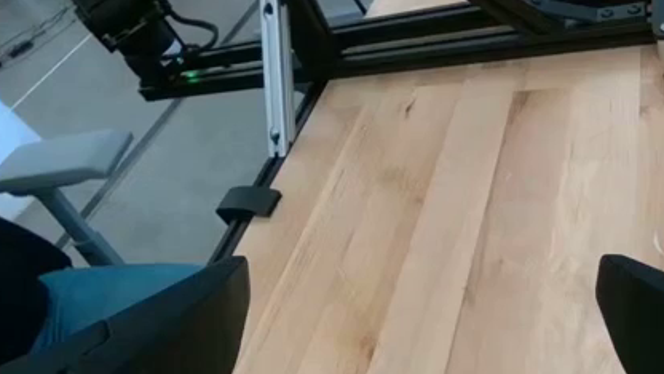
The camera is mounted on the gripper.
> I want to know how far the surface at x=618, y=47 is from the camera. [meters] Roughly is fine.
0.38 metres
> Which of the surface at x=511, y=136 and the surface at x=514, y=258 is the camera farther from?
the surface at x=511, y=136
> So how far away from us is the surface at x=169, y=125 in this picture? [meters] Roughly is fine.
2.36 metres
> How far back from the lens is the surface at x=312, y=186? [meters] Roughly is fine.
0.44 metres
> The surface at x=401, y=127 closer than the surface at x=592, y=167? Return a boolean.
false
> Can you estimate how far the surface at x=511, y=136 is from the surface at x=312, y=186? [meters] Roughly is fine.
0.17 metres
